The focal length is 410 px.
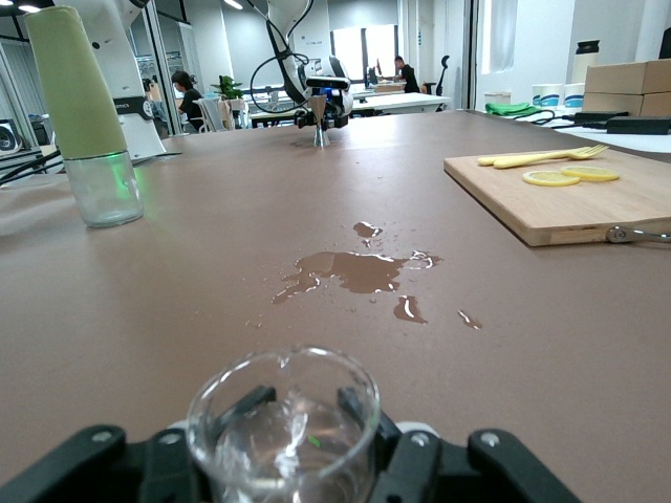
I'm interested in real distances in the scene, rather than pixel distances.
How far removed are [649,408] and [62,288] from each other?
1.295 feet

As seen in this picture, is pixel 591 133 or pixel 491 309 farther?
pixel 591 133

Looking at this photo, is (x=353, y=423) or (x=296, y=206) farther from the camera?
(x=296, y=206)

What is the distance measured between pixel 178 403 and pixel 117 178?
0.39 meters

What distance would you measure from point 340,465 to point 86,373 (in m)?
0.18

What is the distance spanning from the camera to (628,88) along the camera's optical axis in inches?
36.72

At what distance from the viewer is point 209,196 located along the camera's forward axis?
0.59 meters

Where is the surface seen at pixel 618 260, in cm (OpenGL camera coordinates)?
(20.5, -0.5, -29.5)

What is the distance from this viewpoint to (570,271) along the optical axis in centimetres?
28.4

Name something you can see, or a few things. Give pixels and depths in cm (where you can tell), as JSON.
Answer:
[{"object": "wooden cutting board", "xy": [566, 205], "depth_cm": 36.6}, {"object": "bottle", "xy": [84, 116], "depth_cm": 45.0}, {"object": "small clear glass cup", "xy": [284, 419]}, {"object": "liquid spill", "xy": [346, 270], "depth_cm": 31.7}]

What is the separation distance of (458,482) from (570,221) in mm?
292

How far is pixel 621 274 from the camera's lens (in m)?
0.27

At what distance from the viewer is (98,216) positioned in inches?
19.09

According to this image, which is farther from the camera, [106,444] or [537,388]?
[537,388]

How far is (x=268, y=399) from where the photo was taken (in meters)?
0.15

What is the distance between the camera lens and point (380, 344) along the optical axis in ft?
0.74

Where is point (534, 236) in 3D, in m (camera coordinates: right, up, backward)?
(0.158, 0.014, -0.326)

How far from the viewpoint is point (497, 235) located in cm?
35.8
